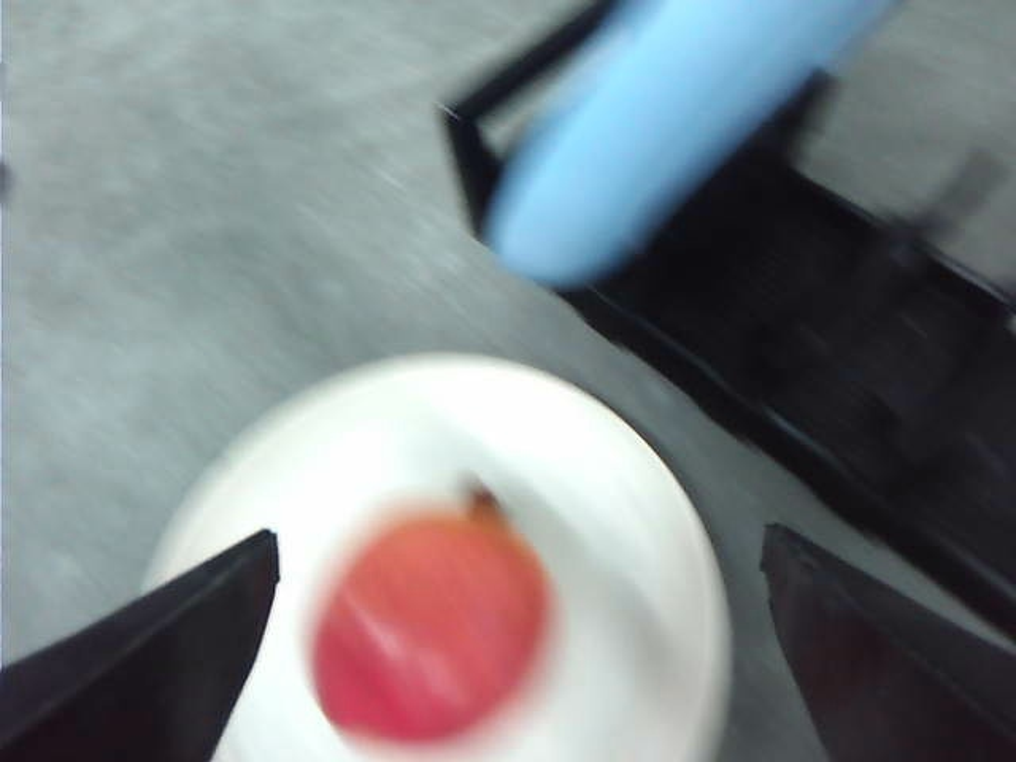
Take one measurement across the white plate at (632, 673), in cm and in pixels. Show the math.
Real span ≈ 22.0 cm
Edges: (156, 558), (713, 558)
Span in pixels = 713 - 156 = 557 px
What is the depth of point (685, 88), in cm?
15.5
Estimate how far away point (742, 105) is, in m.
0.17
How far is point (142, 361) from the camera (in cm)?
33.9
